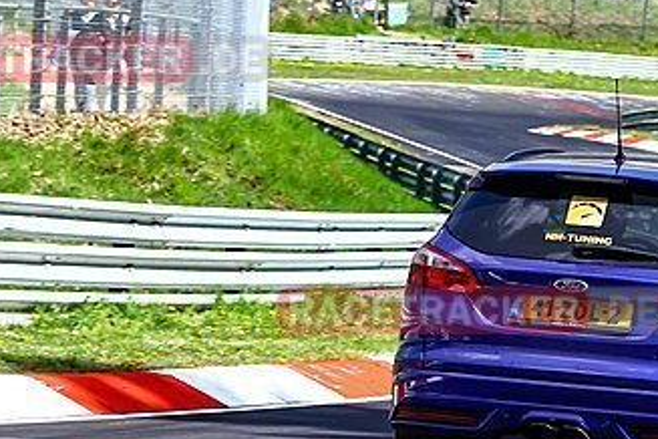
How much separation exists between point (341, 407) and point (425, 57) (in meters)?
47.4

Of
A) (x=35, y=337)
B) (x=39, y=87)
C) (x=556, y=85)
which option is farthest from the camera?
(x=556, y=85)

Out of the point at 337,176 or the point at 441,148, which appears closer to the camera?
the point at 337,176

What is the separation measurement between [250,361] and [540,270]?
20.1 feet

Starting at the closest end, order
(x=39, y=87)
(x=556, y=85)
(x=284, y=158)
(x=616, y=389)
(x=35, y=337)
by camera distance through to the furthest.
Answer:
(x=616, y=389) → (x=35, y=337) → (x=39, y=87) → (x=284, y=158) → (x=556, y=85)

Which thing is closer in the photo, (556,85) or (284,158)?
(284,158)

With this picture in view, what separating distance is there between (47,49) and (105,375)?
6123 millimetres

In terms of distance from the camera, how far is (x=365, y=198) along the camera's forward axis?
25058mm

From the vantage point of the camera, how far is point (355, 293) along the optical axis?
1976 centimetres

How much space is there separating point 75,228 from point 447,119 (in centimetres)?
3108

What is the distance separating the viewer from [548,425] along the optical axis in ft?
32.3

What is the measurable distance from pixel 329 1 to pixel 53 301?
46044 millimetres

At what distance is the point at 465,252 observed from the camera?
33.5 feet

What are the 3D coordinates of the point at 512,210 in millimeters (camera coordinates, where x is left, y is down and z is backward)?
(-804, -39, -10308)

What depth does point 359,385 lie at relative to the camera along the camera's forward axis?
1554 centimetres

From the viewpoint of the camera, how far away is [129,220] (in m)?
17.1

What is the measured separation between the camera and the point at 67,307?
54.9ft

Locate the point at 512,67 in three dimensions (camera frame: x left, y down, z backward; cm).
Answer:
(-491, -407, -6282)

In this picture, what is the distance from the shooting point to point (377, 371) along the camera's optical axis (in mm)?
16314

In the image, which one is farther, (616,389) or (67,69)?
(67,69)

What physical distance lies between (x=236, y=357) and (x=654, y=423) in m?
6.60

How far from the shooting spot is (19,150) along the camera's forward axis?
64.4 feet

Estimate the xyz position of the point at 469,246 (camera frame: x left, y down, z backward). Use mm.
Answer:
(-613, 119, -10225)
